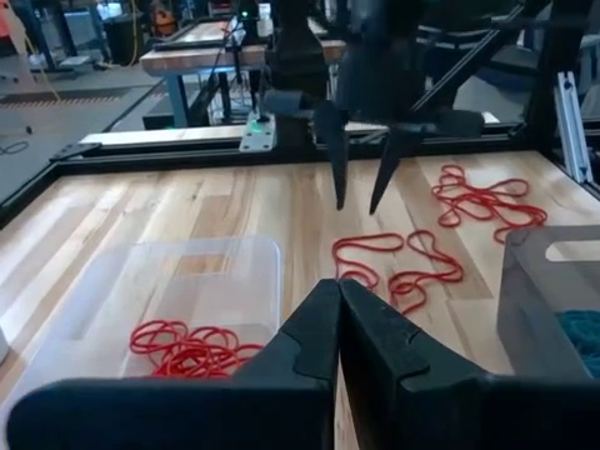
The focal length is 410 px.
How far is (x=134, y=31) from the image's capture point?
181.26 inches

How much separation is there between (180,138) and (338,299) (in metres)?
0.696

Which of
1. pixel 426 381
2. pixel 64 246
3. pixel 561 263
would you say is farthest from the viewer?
pixel 64 246

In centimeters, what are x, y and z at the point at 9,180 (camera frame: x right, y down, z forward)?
(-199.8, -30.5, 277.9)

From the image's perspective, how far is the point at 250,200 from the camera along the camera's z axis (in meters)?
0.523

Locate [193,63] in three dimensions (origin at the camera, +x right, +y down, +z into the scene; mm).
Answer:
(-404, -613, 1537)

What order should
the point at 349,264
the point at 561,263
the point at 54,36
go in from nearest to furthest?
the point at 561,263
the point at 349,264
the point at 54,36

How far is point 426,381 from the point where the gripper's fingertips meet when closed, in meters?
0.054

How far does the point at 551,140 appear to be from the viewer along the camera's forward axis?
0.580 metres

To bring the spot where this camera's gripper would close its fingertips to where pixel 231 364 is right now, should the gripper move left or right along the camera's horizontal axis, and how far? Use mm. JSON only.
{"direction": "left", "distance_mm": 62}

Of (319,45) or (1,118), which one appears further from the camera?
(1,118)

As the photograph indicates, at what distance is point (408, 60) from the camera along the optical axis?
0.285m

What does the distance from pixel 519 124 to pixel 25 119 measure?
4.438 meters

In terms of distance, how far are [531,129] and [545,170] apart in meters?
0.078

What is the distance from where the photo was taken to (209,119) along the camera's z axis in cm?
214.1

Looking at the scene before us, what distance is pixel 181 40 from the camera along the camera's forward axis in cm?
175.0

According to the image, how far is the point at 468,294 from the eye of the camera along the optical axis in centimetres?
35.6

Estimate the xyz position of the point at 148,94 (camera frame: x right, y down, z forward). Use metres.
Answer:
(-1.440, -1.239, 3.850)

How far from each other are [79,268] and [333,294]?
0.410 meters

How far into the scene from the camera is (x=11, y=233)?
491 millimetres

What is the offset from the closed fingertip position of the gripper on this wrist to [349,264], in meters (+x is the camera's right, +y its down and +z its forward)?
(0.038, 0.019, 0.293)

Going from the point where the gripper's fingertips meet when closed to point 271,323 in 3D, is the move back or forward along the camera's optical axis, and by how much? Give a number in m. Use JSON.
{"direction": "forward", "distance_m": 0.233}

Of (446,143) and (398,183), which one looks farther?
(446,143)

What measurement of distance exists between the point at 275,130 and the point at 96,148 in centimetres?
30.3

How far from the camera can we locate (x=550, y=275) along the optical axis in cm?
31.5

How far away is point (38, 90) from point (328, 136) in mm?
5290

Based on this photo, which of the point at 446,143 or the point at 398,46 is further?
the point at 446,143
